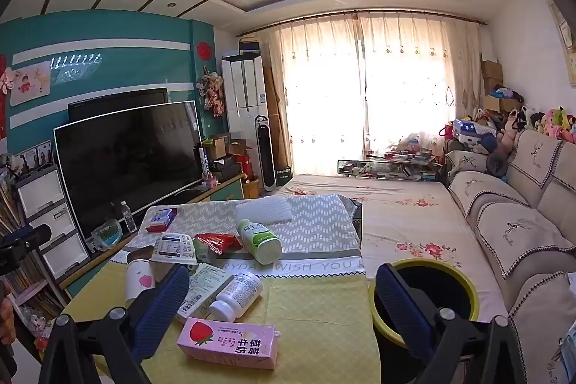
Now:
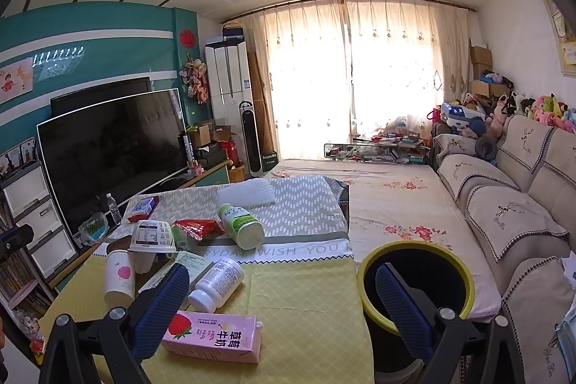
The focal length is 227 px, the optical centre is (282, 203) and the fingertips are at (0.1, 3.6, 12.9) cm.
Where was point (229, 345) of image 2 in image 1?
[249, 351]
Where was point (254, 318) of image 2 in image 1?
[273, 327]
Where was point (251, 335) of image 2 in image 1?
[270, 343]
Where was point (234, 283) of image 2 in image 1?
[253, 295]
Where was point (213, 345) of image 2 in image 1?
[234, 352]
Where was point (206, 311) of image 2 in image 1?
[227, 320]
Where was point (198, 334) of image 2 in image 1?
[219, 341]
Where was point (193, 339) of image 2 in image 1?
[215, 345]
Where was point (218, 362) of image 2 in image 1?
[236, 367]
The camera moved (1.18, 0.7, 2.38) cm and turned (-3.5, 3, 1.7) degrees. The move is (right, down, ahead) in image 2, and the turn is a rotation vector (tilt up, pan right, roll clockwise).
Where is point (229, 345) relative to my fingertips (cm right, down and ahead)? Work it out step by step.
In image 1: (249, 351)
Lens distortion: too large to triangulate
Estimated depth ≈ 20.1 cm
Right of the camera ≈ -5.5 cm
Down from the camera ≈ 15.0 cm
Offset = (right, down, depth) - fingertips = (-5.5, 15.0, 20.1) - (0.1, 3.6, 12.9) = (-5.6, 11.4, 7.2) cm
Between the fingers? no
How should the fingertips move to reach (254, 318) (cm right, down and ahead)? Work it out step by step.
In image 1: (273, 327)
Lens distortion: too large to triangulate
Estimated depth ≈ 23.3 cm
Right of the camera ≈ -3.2 cm
Down from the camera ≈ 13.1 cm
Offset = (right, down, depth) - fingertips = (-3.2, 13.1, 23.3) - (0.1, 3.6, 12.9) = (-3.3, 9.5, 10.4) cm
Between the fingers? no
